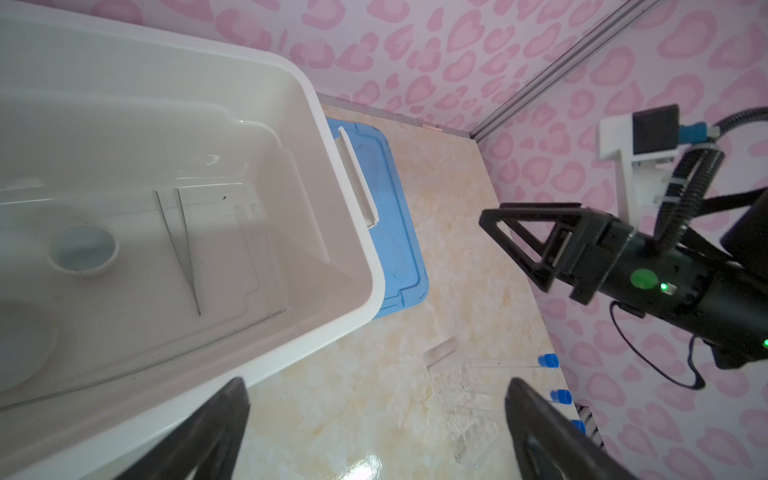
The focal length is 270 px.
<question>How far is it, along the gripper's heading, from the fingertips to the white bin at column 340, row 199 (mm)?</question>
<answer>approx. 164 mm</answer>
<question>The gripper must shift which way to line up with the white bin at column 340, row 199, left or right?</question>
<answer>left</answer>
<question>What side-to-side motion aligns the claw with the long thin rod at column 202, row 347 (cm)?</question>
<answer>18.0 cm left</answer>
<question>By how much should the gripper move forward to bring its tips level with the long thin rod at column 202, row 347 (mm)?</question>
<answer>approx. 148 mm</answer>
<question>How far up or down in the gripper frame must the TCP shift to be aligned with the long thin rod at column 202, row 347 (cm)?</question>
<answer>13.5 cm down</answer>
